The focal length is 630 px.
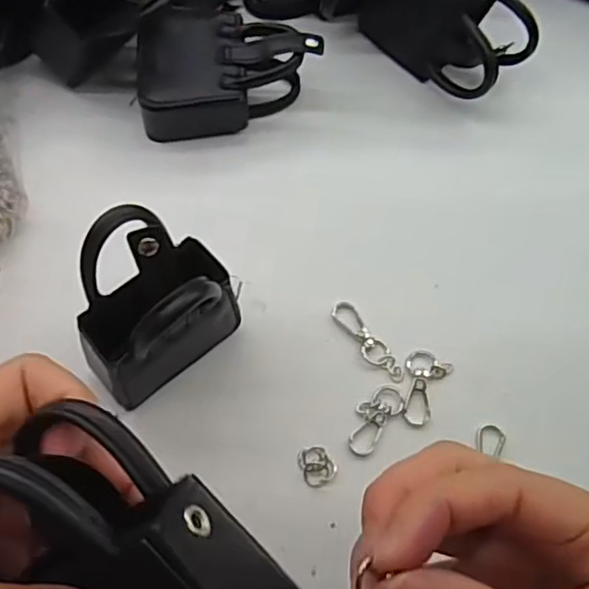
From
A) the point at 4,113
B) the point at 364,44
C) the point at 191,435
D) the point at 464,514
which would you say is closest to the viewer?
the point at 464,514

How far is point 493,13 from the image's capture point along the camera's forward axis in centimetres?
39.2

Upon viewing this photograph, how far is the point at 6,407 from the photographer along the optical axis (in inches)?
6.91

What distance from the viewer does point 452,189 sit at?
423 millimetres

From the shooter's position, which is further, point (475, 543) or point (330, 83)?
point (330, 83)

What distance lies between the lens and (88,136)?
0.379 meters

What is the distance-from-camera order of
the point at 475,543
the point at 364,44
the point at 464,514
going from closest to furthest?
the point at 464,514
the point at 475,543
the point at 364,44

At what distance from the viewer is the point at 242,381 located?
12.86 inches

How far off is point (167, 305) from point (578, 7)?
381mm

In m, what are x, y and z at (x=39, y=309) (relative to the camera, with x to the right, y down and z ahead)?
(-0.143, 0.008, 0.340)

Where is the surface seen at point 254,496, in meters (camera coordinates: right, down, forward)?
(-0.020, 0.097, 0.299)

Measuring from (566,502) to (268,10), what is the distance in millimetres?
380

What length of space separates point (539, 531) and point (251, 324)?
0.197 m

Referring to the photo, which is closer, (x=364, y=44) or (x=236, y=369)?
(x=236, y=369)

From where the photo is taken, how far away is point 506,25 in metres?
0.394

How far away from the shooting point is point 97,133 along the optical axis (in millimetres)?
381

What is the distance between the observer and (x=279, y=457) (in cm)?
31.2

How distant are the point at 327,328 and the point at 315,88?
168 mm

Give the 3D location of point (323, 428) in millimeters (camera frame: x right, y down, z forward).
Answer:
(14, 68, 320)

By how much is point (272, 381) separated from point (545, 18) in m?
0.323

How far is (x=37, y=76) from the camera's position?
0.398 metres

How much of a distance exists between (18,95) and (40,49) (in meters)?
0.032
